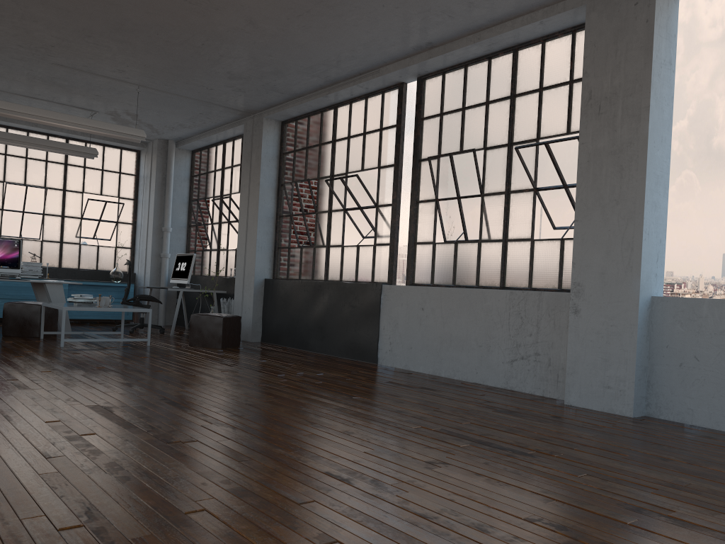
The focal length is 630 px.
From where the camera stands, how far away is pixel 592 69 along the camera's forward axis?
193 inches

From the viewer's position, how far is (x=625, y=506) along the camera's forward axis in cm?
252

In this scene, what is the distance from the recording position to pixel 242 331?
9028 mm

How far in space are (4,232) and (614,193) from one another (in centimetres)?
968

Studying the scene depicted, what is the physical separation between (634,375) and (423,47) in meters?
3.74

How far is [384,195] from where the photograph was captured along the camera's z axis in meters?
7.25

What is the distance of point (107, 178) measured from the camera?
11.3 m

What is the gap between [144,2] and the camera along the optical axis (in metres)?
5.59

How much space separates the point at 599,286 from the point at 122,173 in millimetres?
9328

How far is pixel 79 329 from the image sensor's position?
9380 millimetres

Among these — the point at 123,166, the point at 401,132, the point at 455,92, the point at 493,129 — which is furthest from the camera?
the point at 123,166

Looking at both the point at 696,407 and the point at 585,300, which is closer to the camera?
the point at 696,407

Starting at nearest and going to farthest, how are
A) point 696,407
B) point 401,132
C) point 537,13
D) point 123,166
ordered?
point 696,407, point 537,13, point 401,132, point 123,166

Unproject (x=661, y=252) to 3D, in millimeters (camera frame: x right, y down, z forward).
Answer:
(2249, -278, 4718)

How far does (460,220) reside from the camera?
6431 millimetres

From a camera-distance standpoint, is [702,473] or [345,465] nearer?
[345,465]

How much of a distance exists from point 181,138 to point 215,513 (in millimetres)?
9660

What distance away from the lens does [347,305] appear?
7.44 meters

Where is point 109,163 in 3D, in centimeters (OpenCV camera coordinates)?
(-456, -227, 1130)

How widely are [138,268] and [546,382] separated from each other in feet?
27.2

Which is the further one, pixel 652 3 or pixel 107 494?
pixel 652 3

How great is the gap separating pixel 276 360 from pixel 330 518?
469cm

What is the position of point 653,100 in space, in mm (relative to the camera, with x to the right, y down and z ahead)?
(2110, -1374, 4558)
